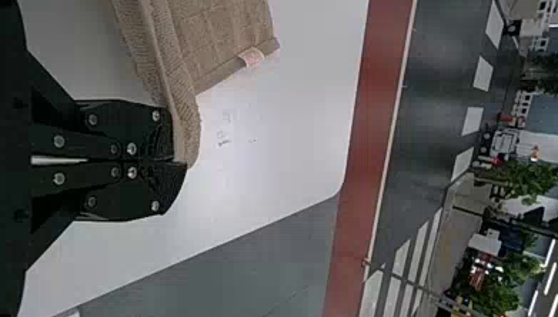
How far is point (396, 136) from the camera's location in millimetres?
3127

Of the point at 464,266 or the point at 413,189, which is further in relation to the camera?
the point at 464,266

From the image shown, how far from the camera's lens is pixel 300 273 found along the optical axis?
2.226 metres

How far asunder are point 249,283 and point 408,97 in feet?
8.061

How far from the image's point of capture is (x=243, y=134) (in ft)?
1.309

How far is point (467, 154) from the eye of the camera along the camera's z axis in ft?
22.376

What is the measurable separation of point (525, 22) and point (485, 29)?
2380 mm

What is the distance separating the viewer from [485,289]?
908.7 cm

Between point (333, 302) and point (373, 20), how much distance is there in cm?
241.8

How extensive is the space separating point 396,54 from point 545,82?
12.508m

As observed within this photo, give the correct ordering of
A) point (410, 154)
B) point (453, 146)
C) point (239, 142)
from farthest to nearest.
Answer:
point (453, 146), point (410, 154), point (239, 142)

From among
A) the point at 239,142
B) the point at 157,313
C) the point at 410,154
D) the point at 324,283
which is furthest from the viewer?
the point at 410,154

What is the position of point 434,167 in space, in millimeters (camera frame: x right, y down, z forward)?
(2425, 145, 4728)

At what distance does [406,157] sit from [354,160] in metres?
1.348

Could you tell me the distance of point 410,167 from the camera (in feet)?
12.337

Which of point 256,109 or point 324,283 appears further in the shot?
point 324,283

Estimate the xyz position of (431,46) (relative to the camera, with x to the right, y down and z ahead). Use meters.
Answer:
(1.690, -1.240, 3.350)

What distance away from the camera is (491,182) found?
24.091 feet

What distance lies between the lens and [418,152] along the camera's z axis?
390.0 centimetres

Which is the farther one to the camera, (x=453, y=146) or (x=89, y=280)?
(x=453, y=146)

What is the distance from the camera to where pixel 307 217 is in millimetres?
2122

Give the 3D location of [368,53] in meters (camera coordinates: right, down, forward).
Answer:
(0.670, -0.781, 2.278)

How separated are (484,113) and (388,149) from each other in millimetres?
5978
